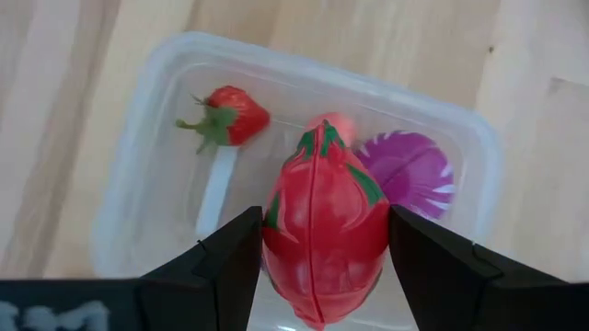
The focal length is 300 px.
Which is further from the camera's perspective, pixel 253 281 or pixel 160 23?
pixel 160 23

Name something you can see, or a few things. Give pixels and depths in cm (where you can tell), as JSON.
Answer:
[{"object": "strawberry", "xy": [233, 117], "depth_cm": 15.3}, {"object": "clear tupperware", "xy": [138, 175]}]

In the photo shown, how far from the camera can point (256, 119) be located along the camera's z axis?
0.163m

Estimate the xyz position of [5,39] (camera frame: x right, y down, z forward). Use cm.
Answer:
(-17.2, -7.5, 17.5)

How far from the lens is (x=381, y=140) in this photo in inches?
5.99

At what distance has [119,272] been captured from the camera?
0.178m

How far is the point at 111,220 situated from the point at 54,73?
9.5 centimetres

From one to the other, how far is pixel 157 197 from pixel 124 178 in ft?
0.074

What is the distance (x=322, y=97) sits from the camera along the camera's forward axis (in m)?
0.188

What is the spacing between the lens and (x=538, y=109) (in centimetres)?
19.9

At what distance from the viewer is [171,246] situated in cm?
18.0

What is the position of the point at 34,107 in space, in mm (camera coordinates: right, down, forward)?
(-156, -36, 176)

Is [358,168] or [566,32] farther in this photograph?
[566,32]

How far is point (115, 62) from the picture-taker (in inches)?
7.07

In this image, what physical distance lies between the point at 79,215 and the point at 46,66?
91 millimetres

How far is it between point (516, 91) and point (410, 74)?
0.243 ft

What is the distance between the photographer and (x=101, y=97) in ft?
0.586

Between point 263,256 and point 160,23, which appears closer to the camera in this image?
point 263,256
